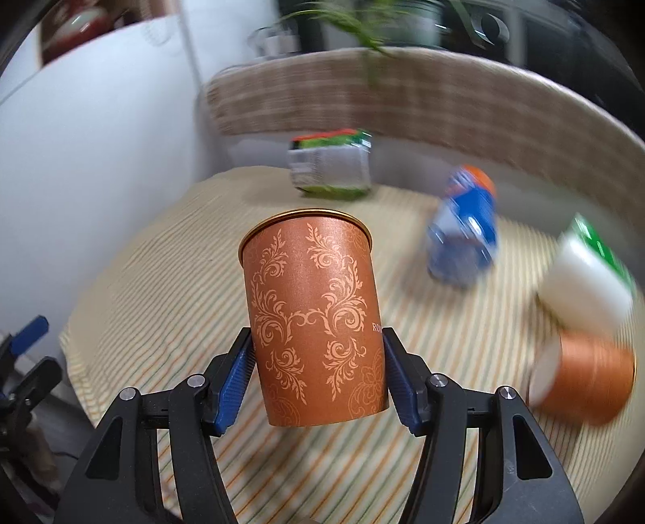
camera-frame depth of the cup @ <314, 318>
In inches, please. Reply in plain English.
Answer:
The depth is 3.3 inches.
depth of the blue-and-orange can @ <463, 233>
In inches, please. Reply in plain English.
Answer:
The depth is 6.3 inches.
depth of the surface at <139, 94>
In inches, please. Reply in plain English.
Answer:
The depth is 11.0 inches.
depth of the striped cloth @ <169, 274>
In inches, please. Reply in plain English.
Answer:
The depth is 10.1 inches.
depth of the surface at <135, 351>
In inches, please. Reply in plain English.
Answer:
The depth is 7.4 inches.
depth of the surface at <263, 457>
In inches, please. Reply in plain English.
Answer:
The depth is 4.9 inches.
